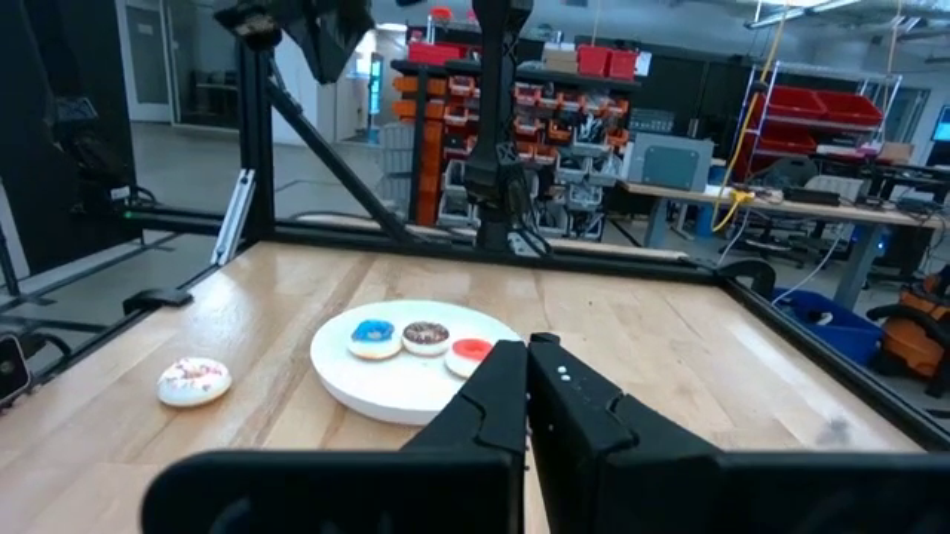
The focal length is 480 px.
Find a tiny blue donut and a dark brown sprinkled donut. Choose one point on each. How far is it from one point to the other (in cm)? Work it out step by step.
Tiny blue donut: at (374, 331), depth: about 45.6 cm
Dark brown sprinkled donut: at (423, 333), depth: about 47.7 cm
Difference across the image: about 4.4 cm
Depth difference = 47.7 - 45.6 = 2.1 cm
Straight-line distance = sqrt(difference across the image^2 + depth difference^2) = sqrt(4.4^2 + 2.1^2) = 4.9 cm
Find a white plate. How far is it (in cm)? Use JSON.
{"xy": [401, 387], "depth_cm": 39.9}
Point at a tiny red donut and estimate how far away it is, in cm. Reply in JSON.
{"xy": [472, 349], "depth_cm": 44.7}
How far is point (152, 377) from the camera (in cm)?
38.3
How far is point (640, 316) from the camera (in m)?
0.608
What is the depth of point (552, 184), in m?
2.115
